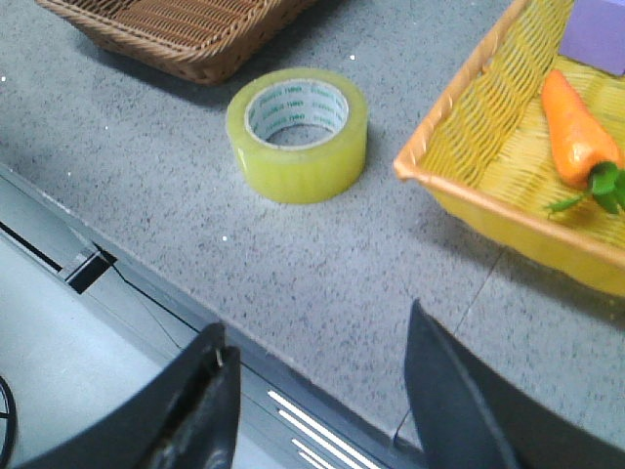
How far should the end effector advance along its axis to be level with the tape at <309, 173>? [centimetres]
25.0 cm
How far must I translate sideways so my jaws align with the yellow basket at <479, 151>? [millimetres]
right by 122 mm
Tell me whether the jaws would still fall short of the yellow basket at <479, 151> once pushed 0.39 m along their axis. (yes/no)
no
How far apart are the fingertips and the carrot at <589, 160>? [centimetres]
28.6 cm
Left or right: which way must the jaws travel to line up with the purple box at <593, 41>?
right
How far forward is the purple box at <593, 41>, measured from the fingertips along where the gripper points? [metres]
0.353 m
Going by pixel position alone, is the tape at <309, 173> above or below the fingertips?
above
